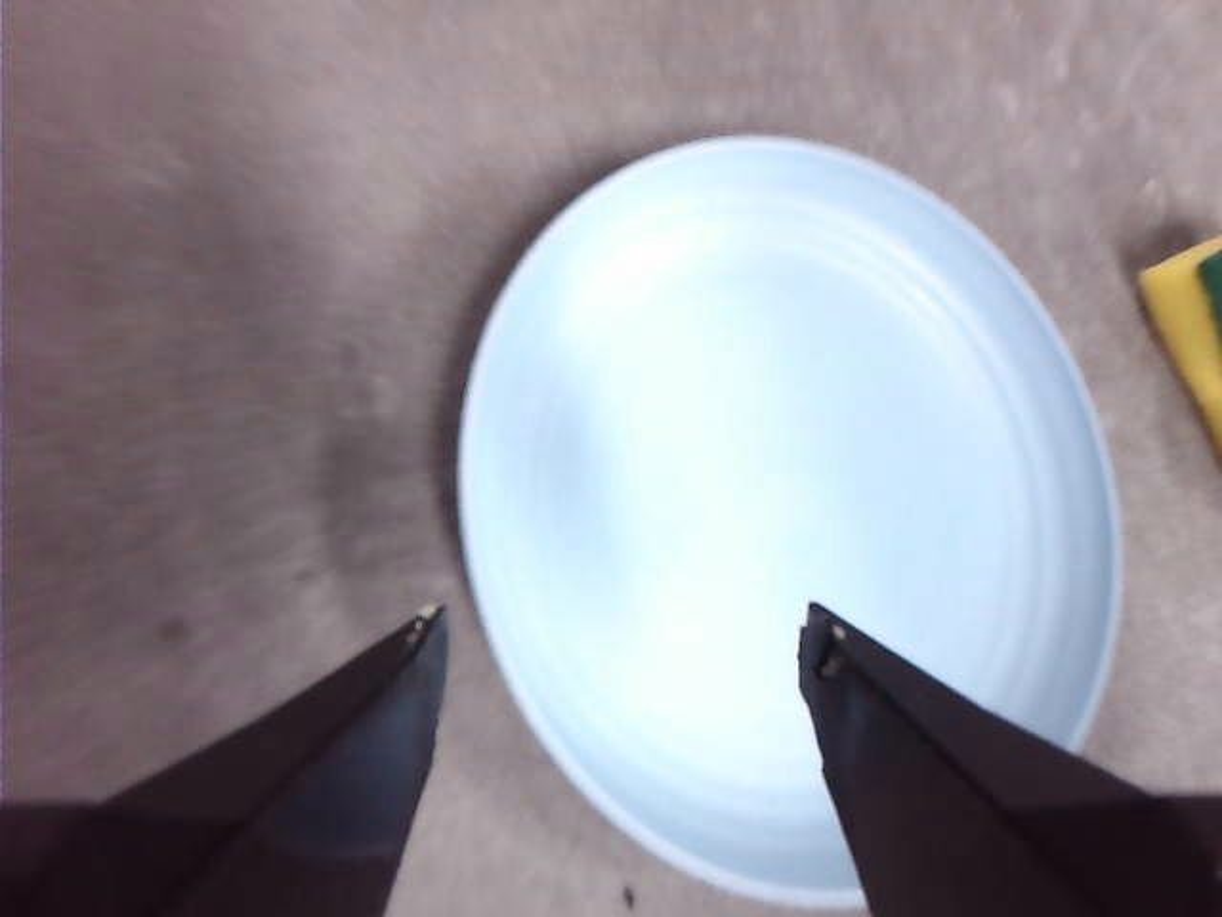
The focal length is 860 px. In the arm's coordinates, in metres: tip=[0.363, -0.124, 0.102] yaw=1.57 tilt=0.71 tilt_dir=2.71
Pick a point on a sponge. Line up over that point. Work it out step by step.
Sponge: at (1177, 300)
Spot straight below the gripper: (515, 660)
Gap right in the image ≈ 0.250 m
Gap up in the image ≈ 0.135 m
Image right, in the arm's axes = (cos(yaw), sin(yaw)) = (cos(1.57), sin(1.57)) = (0.001, 1.000)
Image up, in the arm's axes = (-sin(yaw), cos(yaw)) = (-1.000, 0.001)
Move = gap right × image right + gap up × image up = 0.250 × (0.001, 1.000) + 0.135 × (-1.000, 0.001) = (-0.135, 0.250) m
New position = tip + move = (0.363, -0.124) + (-0.135, 0.250) = (0.228, 0.126) m
Distance to move = √((-0.135)² + 0.250²) = 0.284 m
Already lined up (within 0.02 m)? 0.284 ≥ 0.02, so no
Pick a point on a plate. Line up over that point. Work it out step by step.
Plate: at (766, 386)
Spot straight below the gripper: (515, 660)
Gap right in the image ≈ 0.077 m
Gap up in the image ≈ 0.082 m
Image right, in the arm's axes = (cos(yaw), sin(yaw)) = (cos(1.57), sin(1.57)) = (0.001, 1.000)
Image up, in the arm's axes = (-sin(yaw), cos(yaw)) = (-1.000, 0.001)
Move = gap right × image right + gap up × image up = 0.077 × (0.001, 1.000) + 0.082 × (-1.000, 0.001) = (-0.082, 0.077) m
New position = tip + move = (0.363, -0.124) + (-0.082, 0.077) = (0.281, -0.047) m
Distance to move = √((-0.082)² + 0.077²) = 0.112 m
Already lined up (within 0.02 m)? 0.112 ≥ 0.02, so no
